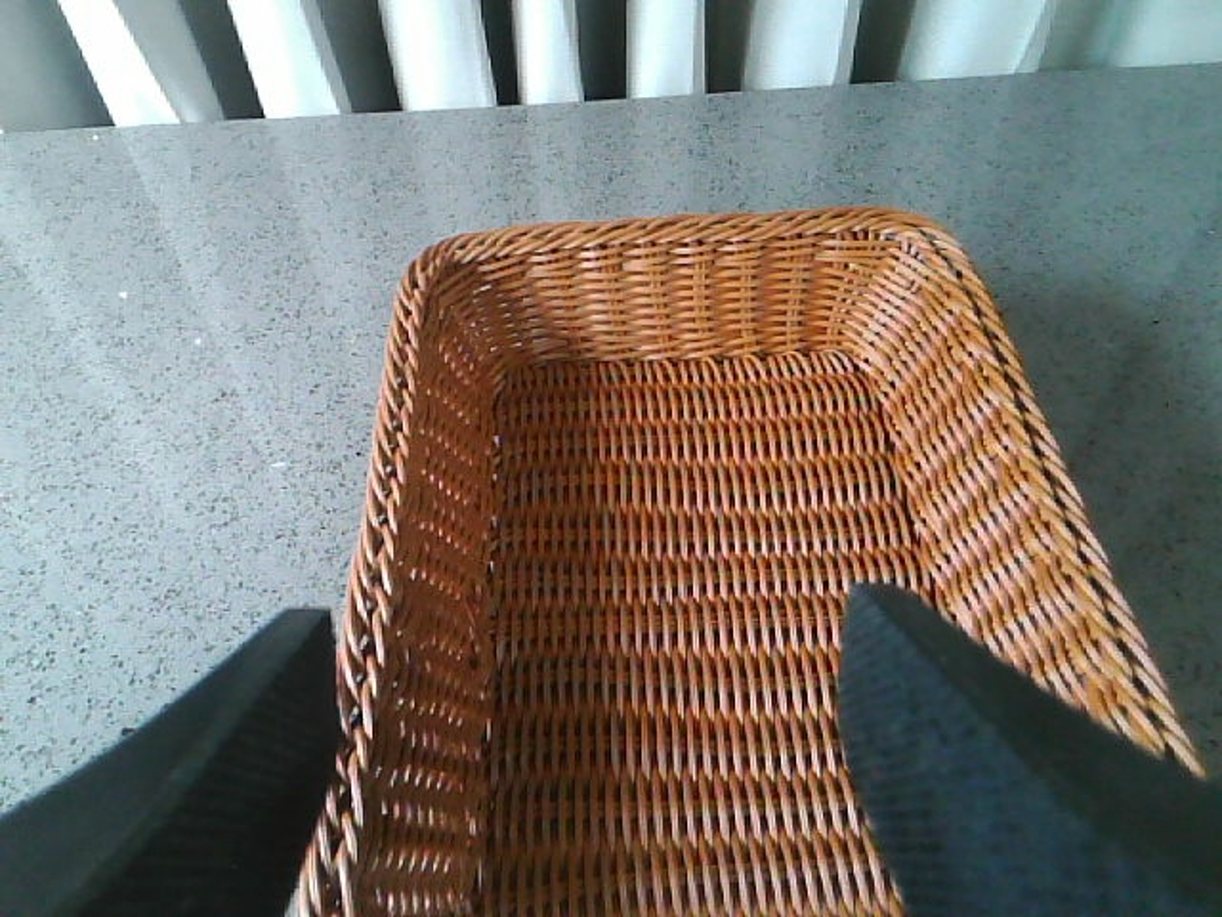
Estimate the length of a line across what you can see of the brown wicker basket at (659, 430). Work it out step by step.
Physical size: about 24.5 cm
Edge pixels: (354, 563), (1104, 559)
Size in the image = sqrt((1104 - 354)^2 + (563 - 559)^2) = 750 px
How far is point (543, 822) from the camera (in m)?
0.314
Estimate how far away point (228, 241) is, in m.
0.531
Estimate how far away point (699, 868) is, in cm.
30.4
